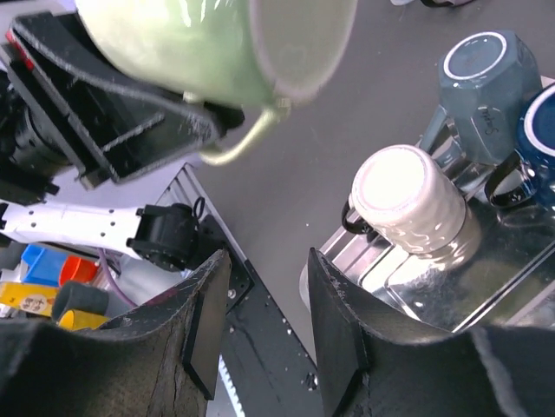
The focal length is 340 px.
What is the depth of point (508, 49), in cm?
26.2
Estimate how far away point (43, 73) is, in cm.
18.4
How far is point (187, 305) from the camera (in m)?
0.087
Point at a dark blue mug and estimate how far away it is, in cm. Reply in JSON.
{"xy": [532, 158], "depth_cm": 25.0}
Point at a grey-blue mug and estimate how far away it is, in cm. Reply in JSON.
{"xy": [490, 77], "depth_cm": 26.5}
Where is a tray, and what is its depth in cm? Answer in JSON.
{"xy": [492, 277], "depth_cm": 30.8}
